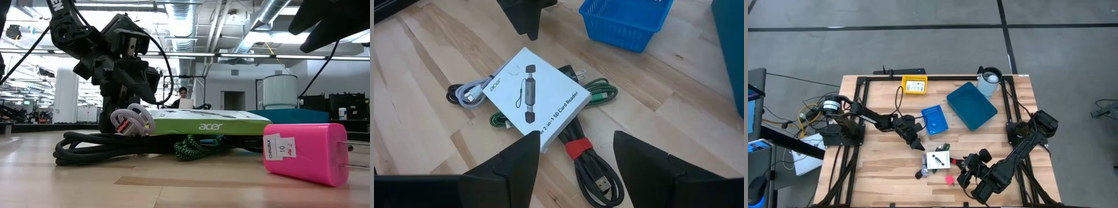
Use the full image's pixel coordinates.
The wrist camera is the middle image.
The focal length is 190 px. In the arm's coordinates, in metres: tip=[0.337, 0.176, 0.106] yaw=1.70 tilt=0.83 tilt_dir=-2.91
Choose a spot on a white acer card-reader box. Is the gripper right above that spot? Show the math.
White acer card-reader box: at (533, 98)
Going straight down, the gripper lands at: (579, 165)
Error right in the image ≈ -0.051 m
Error up in the image ≈ 0.073 m
Image right, in the arm's axes = (cos(yaw), sin(yaw)) = (cos(1.70), sin(1.70)) = (-0.129, 0.992)
Image up, in the arm's axes = (-sin(yaw), cos(yaw)) = (-0.992, -0.129)
Move = error right · image right + error up · image up = -0.051 · (-0.129, 0.992) + 0.073 · (-0.992, -0.129) = (-0.066, -0.060) m
New position = tip + move = (0.337, 0.176) + (-0.066, -0.060) = (0.271, 0.116) m
Length of the move = √((-0.066)² + (-0.060)²) = 0.089 m
Lined up (within 0.02 m)? 0.089 ≥ 0.02, so no
